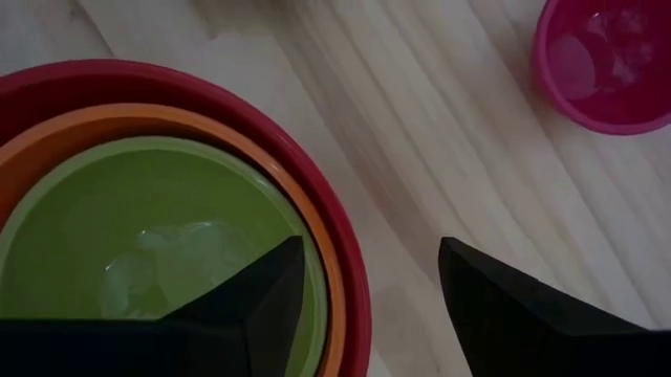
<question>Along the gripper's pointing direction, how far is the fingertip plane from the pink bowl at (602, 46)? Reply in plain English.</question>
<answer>About 0.182 m, forward only.</answer>
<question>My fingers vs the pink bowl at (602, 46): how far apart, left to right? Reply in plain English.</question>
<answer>About 0.191 m to the right, I think.</answer>
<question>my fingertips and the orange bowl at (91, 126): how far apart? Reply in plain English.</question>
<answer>The gap is 0.166 m.</answer>
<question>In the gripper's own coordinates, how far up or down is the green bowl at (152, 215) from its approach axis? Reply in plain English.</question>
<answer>Shift 0.040 m down.</answer>
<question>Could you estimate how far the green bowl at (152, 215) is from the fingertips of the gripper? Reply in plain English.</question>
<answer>I estimate 0.177 m.</answer>
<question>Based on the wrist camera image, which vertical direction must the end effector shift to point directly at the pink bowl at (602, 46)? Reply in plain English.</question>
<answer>It's up.</answer>
